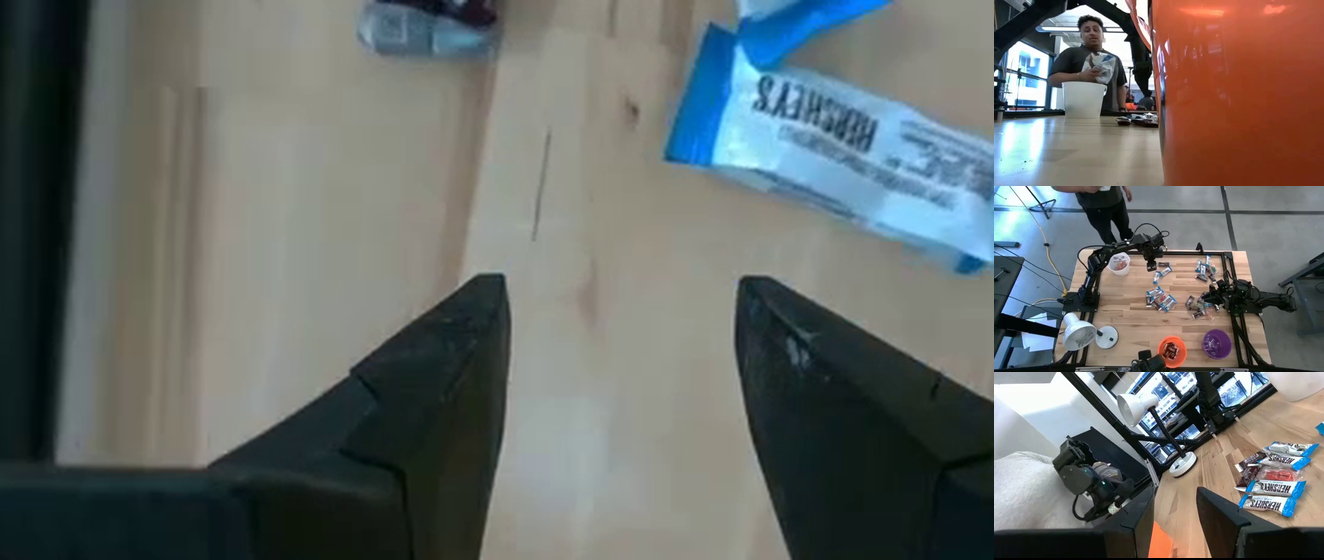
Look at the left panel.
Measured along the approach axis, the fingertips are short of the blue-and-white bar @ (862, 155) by 7.1 cm.
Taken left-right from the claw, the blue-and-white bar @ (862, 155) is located 5.8 cm to the right.
